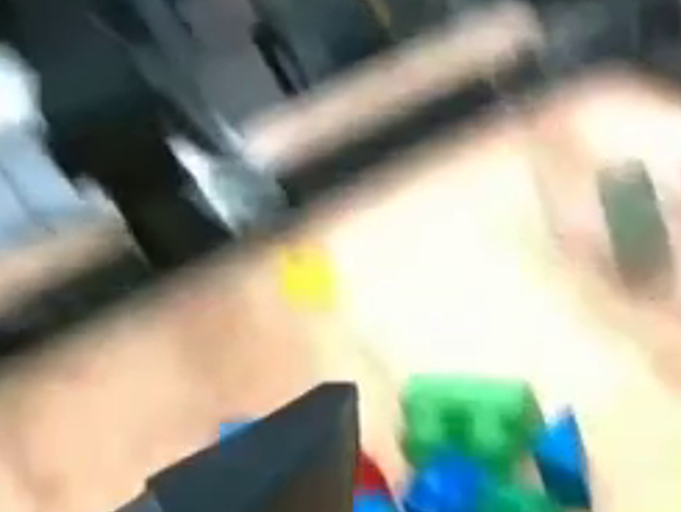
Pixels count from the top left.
How much farther than pixel (x=37, y=471) is pixel (x=240, y=176) from the camera?
Answer:
~165 millimetres
How much farther than pixel (x=573, y=276) is pixel (x=54, y=288) from the camera?
Answer:
~182 millimetres
How much farther than pixel (x=240, y=290) is pixel (x=282, y=12) from the camera?
Answer:
~2517 millimetres
Pixel (x=240, y=176) and pixel (x=282, y=12): distance?
Answer:
~2558 millimetres
Tell me how far into the scene pixel (x=118, y=262) sits, measured from the camera.
Answer:
~697 millimetres
